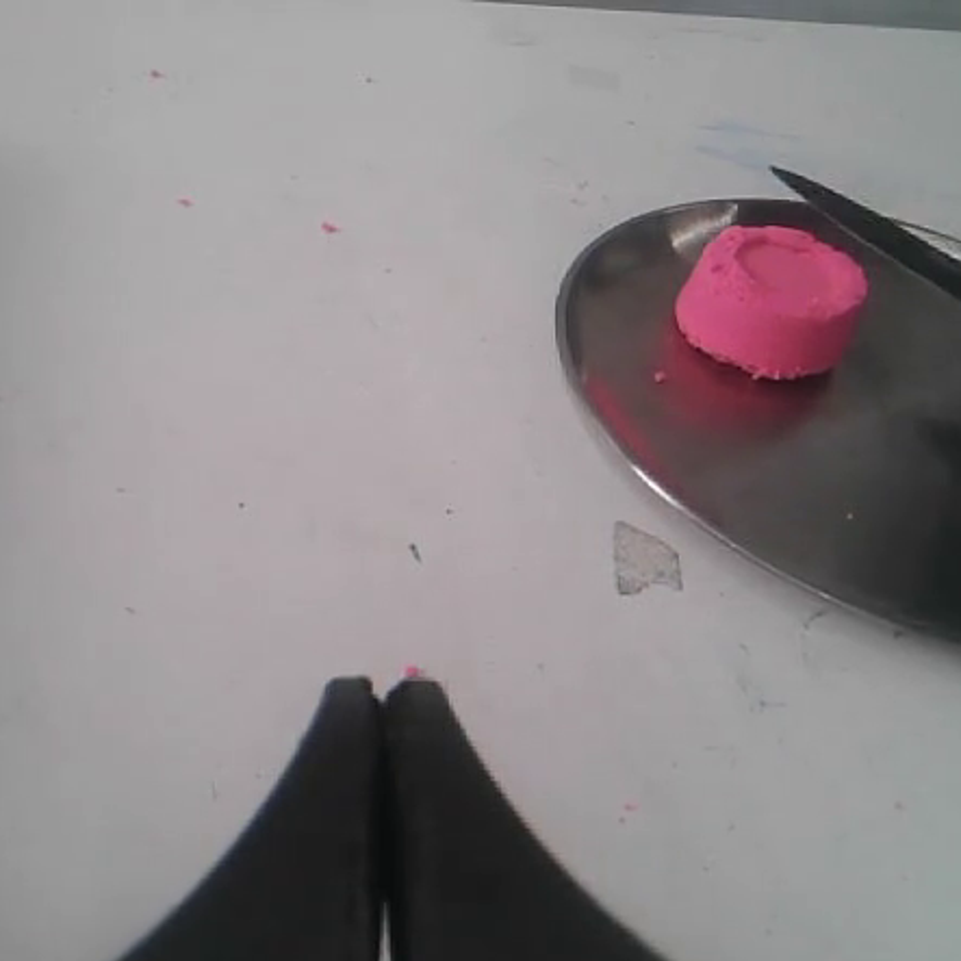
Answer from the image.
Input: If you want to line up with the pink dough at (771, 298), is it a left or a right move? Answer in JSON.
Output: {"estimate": "right"}
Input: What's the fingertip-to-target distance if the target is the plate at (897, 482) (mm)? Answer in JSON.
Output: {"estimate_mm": 316}
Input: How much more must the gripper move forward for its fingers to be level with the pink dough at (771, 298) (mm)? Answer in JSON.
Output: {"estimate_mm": 295}
